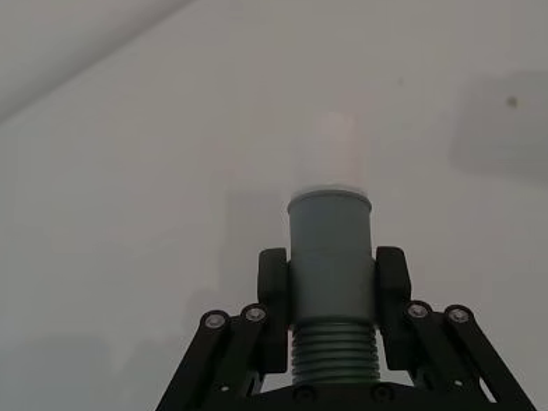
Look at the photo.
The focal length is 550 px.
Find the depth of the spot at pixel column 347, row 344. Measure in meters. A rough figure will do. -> 0.13
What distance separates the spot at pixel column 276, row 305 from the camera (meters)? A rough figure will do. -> 0.14
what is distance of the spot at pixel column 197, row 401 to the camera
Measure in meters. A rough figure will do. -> 0.11
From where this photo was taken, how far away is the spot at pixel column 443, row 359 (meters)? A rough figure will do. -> 0.12
